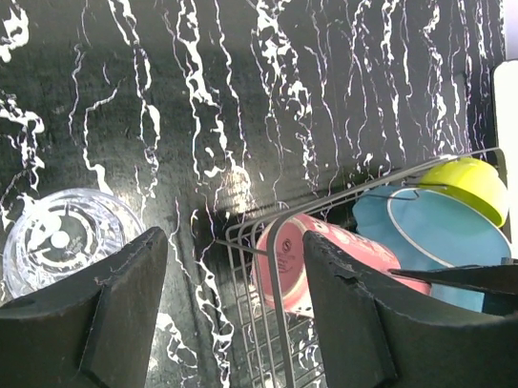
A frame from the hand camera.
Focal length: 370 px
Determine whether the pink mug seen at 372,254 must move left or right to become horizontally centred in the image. Left.
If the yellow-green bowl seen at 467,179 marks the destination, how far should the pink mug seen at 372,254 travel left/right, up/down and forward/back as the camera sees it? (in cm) Right: 15.7 cm / up: 6.7 cm / forward: 12.0 cm.
